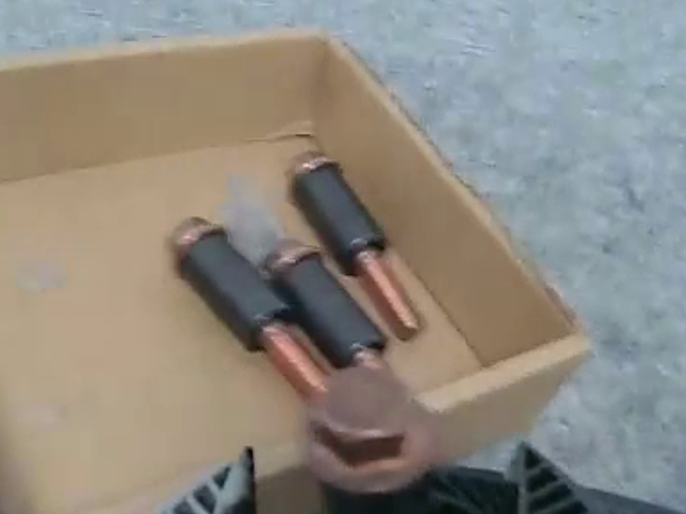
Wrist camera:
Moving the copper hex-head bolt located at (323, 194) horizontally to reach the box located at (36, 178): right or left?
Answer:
left
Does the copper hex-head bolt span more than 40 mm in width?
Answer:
No.
